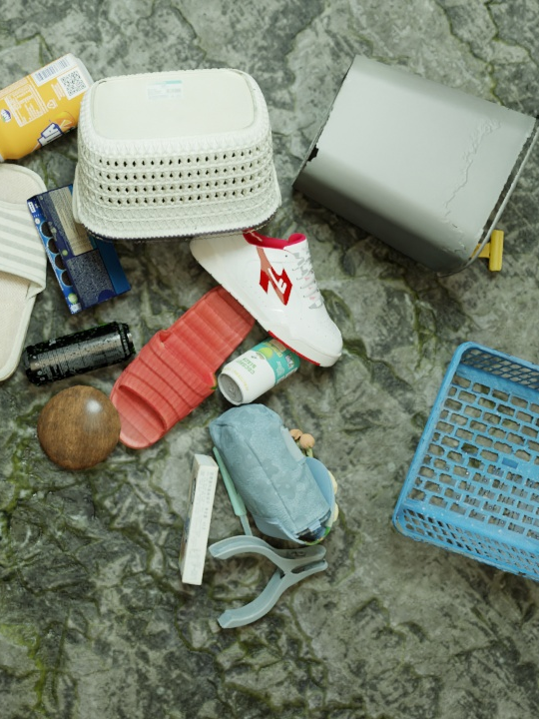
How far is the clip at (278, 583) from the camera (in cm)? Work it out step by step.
Opposite edges: (209, 551), (325, 551)
Real size across the view ≈ 15.2 cm
Size in the image = 325 − 209 = 116 px
Focal length ≈ 920 px
Depth = focal length × real size / size in the image = 920 × 15.2 / 116 = 120.6 cm
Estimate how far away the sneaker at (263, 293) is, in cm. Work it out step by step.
Opposite edges: (205, 236), (333, 364)
Real size across the view ≈ 22.3 cm
Size in the image = √((333 − 205)² + (364 − 236)²) = 181 px
Depth = focal length × real size / size in the image = 920 × 22.3 / 181 = 113.3 cm
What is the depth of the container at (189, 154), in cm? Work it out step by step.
Opposite edges: (74, 175), (277, 175)
Real size across the view ≈ 23.4 cm
Size in the image = 277 − 74 = 203 px
Depth = focal length × real size / size in the image = 920 × 23.4 / 203 = 106.0 cm
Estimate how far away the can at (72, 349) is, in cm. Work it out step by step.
Opposite edges: (25, 369), (131, 338)
Real size across the view ≈ 13.9 cm
Size in the image = √((131 − 25)² + (369 − 338)²) = 110 px
Depth = focal length × real size / size in the image = 920 × 13.9 / 110 = 116.3 cm
